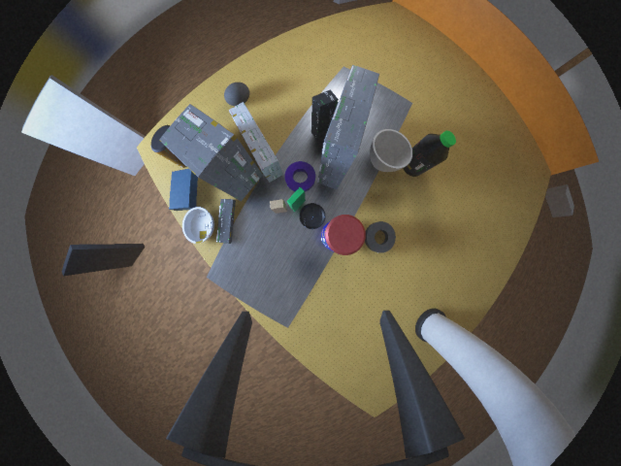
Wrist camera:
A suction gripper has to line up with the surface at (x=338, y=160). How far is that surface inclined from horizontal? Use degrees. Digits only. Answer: 90
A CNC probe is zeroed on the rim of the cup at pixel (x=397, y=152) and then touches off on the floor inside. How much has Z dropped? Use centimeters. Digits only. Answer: 6.5
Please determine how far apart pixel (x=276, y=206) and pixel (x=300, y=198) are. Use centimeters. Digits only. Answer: 4.8
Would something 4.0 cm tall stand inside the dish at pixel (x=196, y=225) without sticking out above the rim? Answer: no
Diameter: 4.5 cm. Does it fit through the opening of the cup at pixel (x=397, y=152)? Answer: yes
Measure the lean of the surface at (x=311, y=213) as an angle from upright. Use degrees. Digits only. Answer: 90
